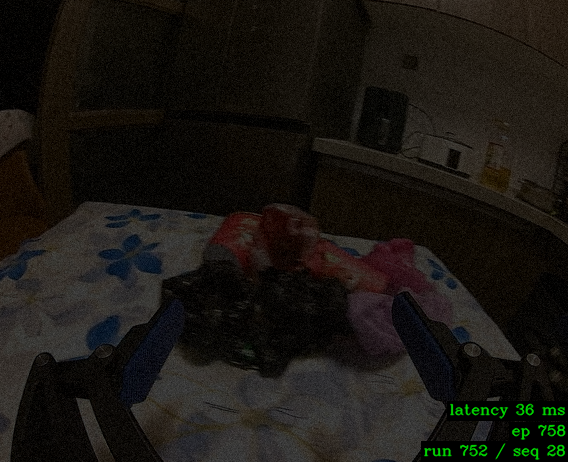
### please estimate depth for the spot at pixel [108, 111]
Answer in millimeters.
796mm

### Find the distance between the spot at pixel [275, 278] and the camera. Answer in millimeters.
227mm

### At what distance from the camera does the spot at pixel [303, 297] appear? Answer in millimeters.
208mm

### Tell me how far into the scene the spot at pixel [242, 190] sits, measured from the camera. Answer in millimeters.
938mm

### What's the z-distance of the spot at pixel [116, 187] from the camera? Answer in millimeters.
1010mm

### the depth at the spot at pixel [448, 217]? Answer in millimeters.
754mm

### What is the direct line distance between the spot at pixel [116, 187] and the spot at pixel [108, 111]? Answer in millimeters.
365mm

